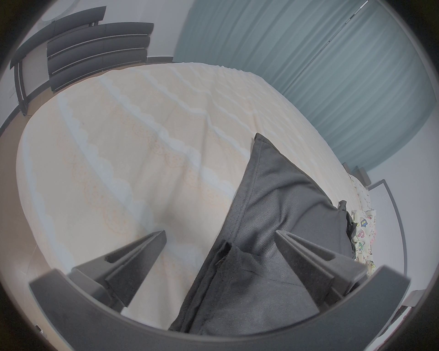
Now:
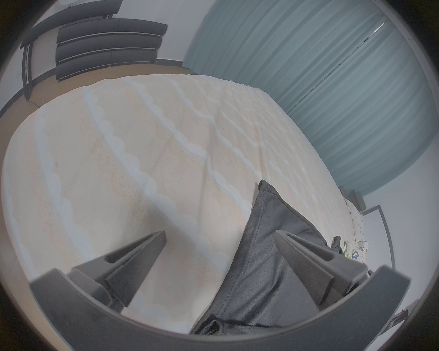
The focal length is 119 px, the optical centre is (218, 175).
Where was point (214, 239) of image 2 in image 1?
[220, 170]
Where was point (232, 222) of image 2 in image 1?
[233, 160]
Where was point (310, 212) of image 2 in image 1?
[310, 172]
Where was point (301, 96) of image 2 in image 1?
[294, 76]
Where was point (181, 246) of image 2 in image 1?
[192, 171]
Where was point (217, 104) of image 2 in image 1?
[211, 83]
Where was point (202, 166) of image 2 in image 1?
[204, 121]
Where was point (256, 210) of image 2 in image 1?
[254, 154]
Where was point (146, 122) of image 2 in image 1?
[155, 94]
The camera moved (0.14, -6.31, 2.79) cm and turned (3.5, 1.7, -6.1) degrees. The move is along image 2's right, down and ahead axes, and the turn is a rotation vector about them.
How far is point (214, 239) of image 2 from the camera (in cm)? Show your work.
In image 1: (220, 170)
Lens distortion: too large to triangulate
Estimated depth: about 11.3 cm
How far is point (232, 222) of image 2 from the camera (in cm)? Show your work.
In image 1: (233, 160)
Lens distortion: small
Without the rotation = (233, 160) rotated by (-3.5, -1.7, 6.1) degrees = (230, 169)
Shift in y = 169 - 222 = -53 px
Pixels from centre = 169 - 175 = -6 px
Depth = (focal length * move down - pixels from centre * move ahead) / shift = (119 * (-6.31) - (-6) * 2.79) / (-53) = (-750.89 - (-16.74)) / (-53) = -734.15 / (-53) = 13.9 cm
